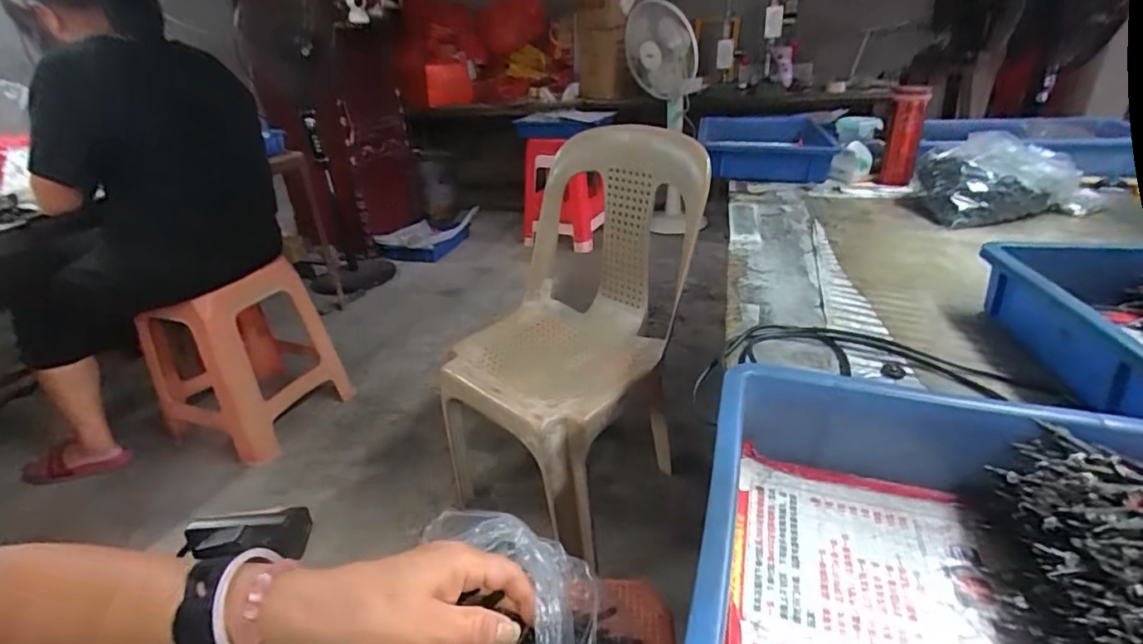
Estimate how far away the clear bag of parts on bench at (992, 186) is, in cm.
90.5
